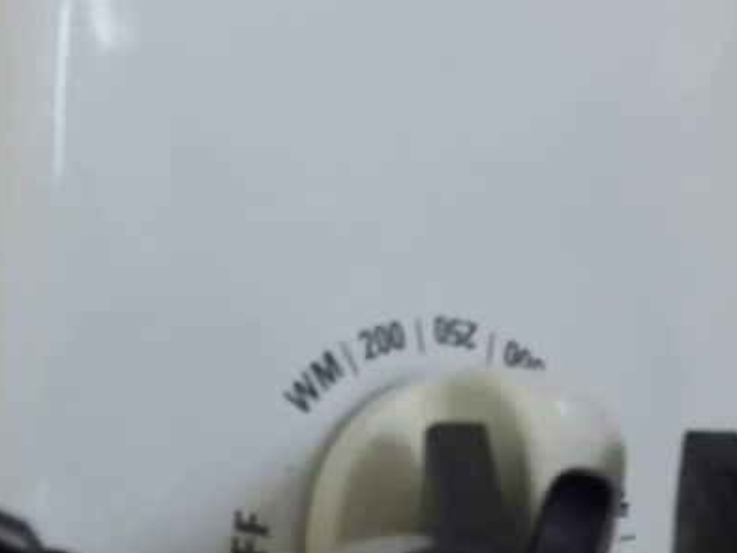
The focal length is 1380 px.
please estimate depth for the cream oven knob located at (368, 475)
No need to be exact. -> About 177 mm
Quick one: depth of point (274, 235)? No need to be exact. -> About 184 mm
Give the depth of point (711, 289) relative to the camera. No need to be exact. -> About 235 mm
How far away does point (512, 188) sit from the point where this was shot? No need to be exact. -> About 212 mm
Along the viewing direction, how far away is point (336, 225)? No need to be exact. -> About 190 mm
